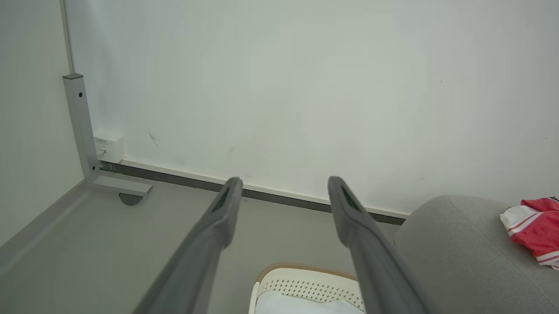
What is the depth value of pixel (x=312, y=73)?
64.1 cm
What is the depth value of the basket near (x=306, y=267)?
49.3 cm
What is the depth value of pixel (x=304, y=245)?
74.0 cm
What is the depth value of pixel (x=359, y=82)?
65.5 cm
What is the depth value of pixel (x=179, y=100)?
67.3 cm
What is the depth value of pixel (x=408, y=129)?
73.9 cm
